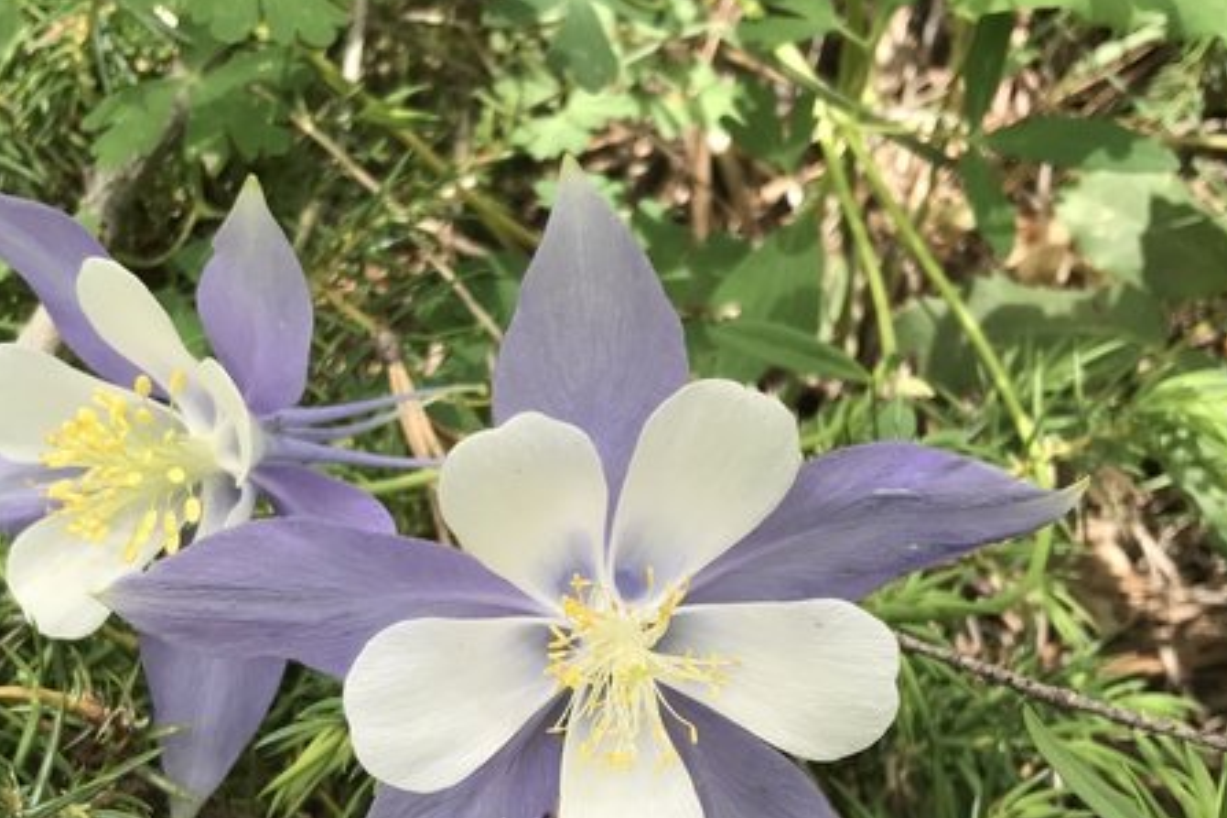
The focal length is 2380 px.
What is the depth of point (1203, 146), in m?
0.314
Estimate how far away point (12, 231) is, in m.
0.229
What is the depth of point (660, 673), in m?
0.213
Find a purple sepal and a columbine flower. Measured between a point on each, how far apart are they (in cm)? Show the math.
Purple sepal: at (308, 588), depth ≈ 20.6 cm
Columbine flower: at (602, 646), depth ≈ 21.4 cm
Offset in the image plane ≈ 2.6 cm
Depth offset = 21.4 - 20.6 = 0.8 cm
Total distance = sqrt(offset in the image plane^2 + depth offset^2) = sqrt(2.6^2 + 0.8^2) = 2.7 cm
